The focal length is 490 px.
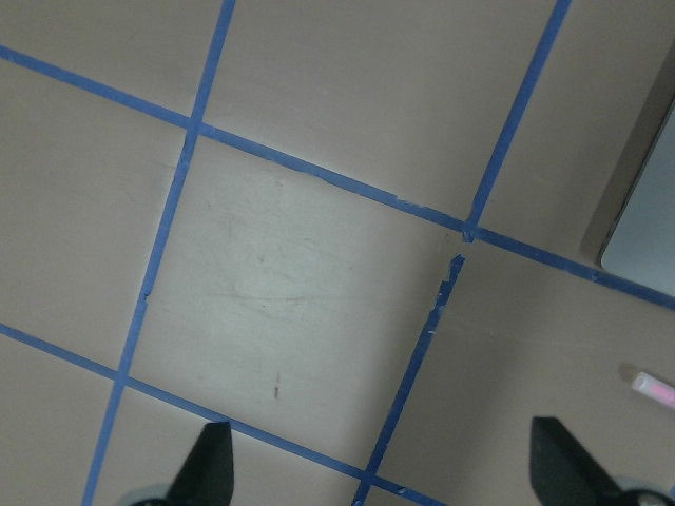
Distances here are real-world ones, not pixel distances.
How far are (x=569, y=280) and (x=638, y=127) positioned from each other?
4.95 inches

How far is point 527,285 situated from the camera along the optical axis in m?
0.39

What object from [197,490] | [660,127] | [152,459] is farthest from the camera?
[152,459]

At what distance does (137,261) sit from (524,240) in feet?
1.08

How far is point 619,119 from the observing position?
36.5cm

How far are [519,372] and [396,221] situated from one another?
162 millimetres

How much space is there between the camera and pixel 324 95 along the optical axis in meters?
0.39

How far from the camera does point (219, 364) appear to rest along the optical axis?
1.437 ft

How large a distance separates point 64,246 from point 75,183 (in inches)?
2.26

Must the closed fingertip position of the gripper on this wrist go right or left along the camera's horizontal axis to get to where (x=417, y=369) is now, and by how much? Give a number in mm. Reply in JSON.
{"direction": "right", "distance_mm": 53}

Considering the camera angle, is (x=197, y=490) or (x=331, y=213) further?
(x=331, y=213)

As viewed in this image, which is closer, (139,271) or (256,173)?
(256,173)

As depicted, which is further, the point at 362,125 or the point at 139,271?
the point at 139,271

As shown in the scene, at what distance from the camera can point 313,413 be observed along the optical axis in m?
0.43

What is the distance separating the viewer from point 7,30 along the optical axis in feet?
1.35

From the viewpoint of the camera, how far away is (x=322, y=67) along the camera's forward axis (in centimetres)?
38.6

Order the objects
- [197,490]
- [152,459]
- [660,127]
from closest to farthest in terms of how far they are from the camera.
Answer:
[197,490]
[660,127]
[152,459]

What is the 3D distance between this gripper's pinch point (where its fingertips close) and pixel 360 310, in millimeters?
254

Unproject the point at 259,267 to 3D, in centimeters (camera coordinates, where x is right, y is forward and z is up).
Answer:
(-6.9, 41.9, -1.0)

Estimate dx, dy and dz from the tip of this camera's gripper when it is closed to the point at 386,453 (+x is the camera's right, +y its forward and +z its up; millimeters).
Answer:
(28, 272, -118)

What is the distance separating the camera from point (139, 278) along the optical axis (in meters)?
0.43

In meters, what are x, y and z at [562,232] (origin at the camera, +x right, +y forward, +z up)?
(0.174, 0.384, 0.018)

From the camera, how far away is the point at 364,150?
39.2 cm

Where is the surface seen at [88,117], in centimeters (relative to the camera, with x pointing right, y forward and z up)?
(-21.5, 41.6, 11.7)

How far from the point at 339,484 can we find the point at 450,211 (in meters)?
0.26

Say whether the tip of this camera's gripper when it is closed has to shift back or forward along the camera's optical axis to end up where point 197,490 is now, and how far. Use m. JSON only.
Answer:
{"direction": "back", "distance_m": 0.049}

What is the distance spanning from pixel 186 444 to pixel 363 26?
15.58 inches
